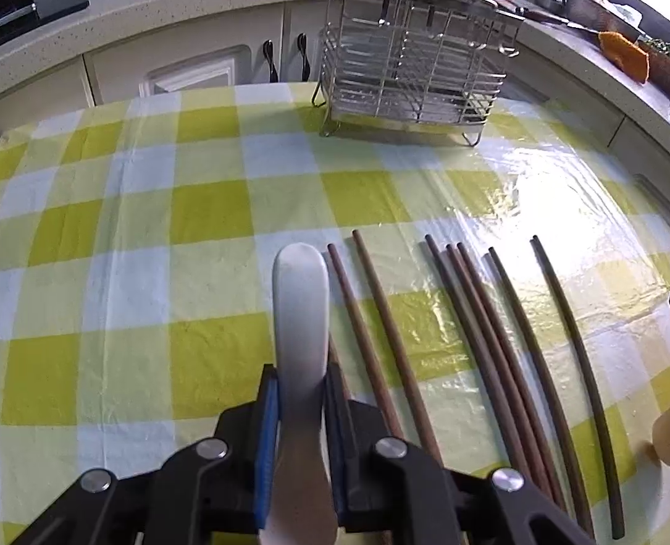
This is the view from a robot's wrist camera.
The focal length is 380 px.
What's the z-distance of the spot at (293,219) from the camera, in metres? I'd say 0.26 metres.
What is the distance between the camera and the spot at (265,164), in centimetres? Close to 29 centimetres.
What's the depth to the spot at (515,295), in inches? The depth is 10 inches.
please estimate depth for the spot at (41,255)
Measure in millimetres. The depth is 212 millimetres.
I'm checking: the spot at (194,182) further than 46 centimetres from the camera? no
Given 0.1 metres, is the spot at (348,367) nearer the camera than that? no
